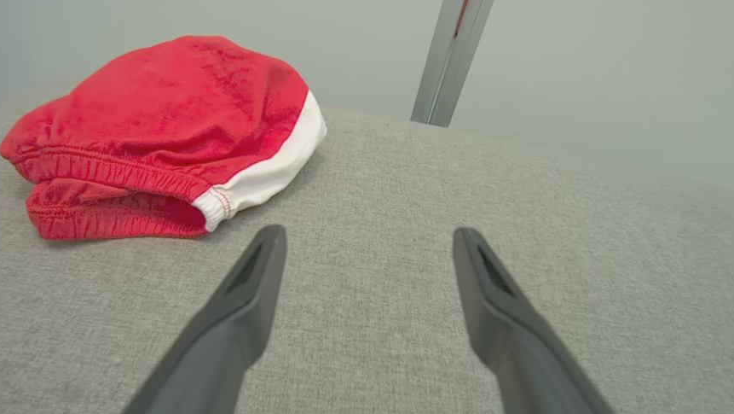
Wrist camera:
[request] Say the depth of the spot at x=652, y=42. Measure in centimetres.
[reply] 67.1 centimetres
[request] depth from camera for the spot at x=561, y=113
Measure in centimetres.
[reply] 74.4 centimetres
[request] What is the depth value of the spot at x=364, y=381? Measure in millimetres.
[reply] 183 millimetres
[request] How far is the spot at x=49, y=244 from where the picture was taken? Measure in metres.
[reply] 0.207 metres
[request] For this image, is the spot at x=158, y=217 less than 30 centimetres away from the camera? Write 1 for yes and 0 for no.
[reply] 1
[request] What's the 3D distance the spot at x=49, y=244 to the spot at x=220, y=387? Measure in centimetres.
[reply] 19.8 centimetres
